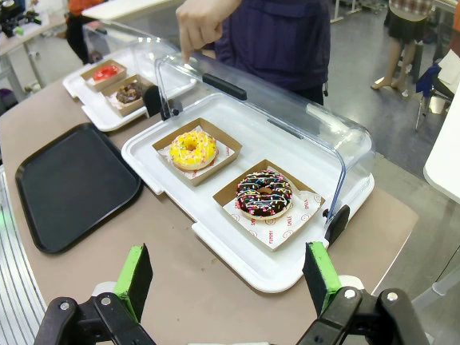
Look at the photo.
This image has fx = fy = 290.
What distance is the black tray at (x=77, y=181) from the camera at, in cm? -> Maybe 55.8 cm.
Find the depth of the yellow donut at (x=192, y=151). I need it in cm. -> The yellow donut at (x=192, y=151) sits about 55.5 cm away.
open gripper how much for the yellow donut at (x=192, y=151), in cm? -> Best guess: 9.3 cm.
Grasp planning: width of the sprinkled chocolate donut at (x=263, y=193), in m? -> I'd put it at 0.091 m.
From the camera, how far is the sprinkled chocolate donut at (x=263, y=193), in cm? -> Approximately 48.0 cm.
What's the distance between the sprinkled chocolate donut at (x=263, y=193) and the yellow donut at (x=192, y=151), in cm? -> Somewhere around 17.0 cm.
